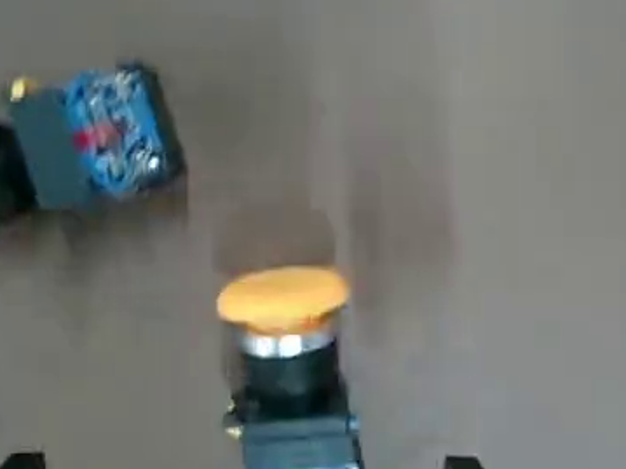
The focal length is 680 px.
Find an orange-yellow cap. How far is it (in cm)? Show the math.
Position in the image: (288, 299)
Edge pixels: (218, 300), (347, 300)
Size in pixels = 347 - 218 = 129 px
Physical size ≈ 3.6 cm
Distance from the camera = focal length · physical size / size in pixels = 680 · 3.6 / 129 = 19.0 cm
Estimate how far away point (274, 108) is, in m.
0.205
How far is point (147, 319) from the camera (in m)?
0.216
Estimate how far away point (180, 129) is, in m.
0.208
